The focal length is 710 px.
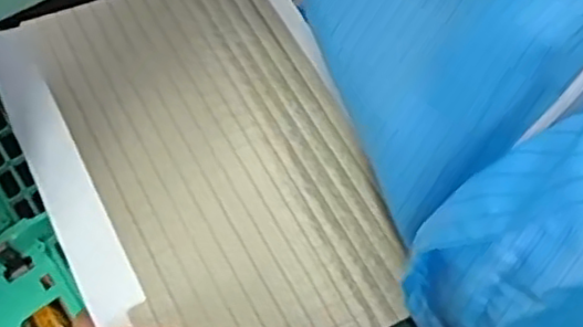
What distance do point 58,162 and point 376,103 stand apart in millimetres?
134

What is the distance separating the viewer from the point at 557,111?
0.174 m

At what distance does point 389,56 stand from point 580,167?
0.098 m

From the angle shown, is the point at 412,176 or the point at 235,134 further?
the point at 235,134

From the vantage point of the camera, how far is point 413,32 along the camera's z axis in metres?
0.231

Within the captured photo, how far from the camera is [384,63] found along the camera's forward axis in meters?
0.241

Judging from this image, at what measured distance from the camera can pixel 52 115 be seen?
0.305 metres

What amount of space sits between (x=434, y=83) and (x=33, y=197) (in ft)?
0.613

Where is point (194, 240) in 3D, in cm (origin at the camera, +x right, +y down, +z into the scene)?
(-3.7, 2.9, 27.8)

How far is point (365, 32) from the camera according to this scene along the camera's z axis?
0.802 feet

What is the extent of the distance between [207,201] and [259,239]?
2.6 centimetres

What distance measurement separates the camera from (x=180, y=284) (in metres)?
0.268

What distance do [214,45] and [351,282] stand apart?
13.3 cm

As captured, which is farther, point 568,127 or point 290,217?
point 290,217

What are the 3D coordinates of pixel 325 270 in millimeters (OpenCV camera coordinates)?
(14, 42, 282)

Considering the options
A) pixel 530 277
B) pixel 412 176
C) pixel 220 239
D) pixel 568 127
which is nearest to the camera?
pixel 568 127

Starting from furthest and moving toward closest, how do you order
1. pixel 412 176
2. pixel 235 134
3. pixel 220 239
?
1. pixel 235 134
2. pixel 220 239
3. pixel 412 176

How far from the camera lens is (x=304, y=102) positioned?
0.328 m

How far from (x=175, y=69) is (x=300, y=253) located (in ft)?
0.352

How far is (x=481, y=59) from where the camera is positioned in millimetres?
211

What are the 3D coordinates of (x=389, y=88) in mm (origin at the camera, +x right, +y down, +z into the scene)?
(34, -26, 240)

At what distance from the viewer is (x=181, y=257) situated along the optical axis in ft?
0.898
